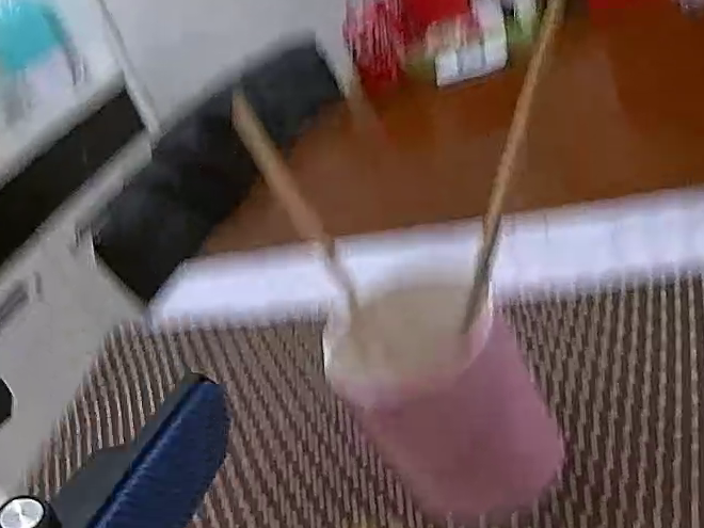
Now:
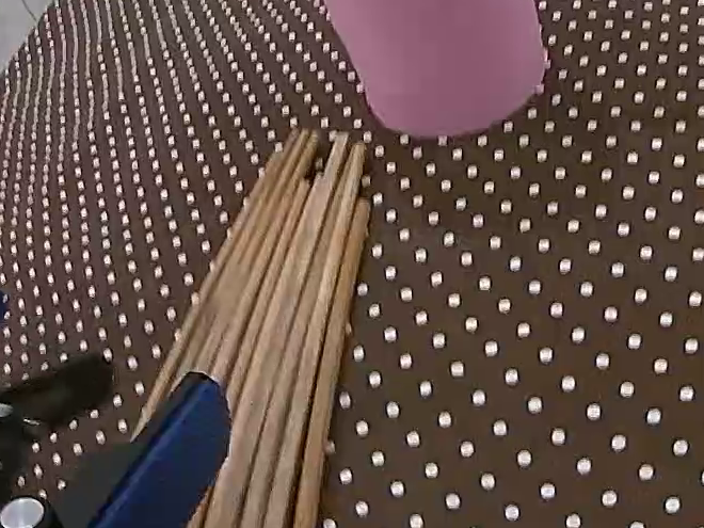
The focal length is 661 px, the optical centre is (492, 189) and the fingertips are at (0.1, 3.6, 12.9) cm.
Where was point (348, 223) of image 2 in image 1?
out of view
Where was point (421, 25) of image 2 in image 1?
[454, 463]
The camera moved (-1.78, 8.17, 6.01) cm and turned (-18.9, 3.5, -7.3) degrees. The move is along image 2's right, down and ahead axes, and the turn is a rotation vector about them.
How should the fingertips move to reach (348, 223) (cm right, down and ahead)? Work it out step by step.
In image 1: out of view, so can't triangulate
Depth ≈ 24.0 cm
Right of the camera = (x - centre x) · depth / focal length = (348 - 492) · 24.0 / 661 = -5.2 cm
Down from the camera = (y - centre y) · depth / focal length = (223 - 189) · 24.0 / 661 = 1.2 cm
Offset = (right, down, depth) - fingertips = (-5.2, 1.2, 24.0) - (0.1, 3.6, 12.9) = (-5.3, -2.4, 11.1) cm
Would the fingertips close on that exact spot? no
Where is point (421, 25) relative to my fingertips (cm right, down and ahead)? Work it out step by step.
In image 1: (454, 463)
Lens distortion: too large to triangulate
Depth ≈ 23.0 cm
Right of the camera ≈ -2.5 cm
Down from the camera ≈ -5.9 cm
Offset = (right, down, depth) - fingertips = (-2.5, -5.9, 23.0) - (0.1, 3.6, 12.9) = (-2.6, -9.5, 10.1) cm
Would the fingertips close on that exact spot? no
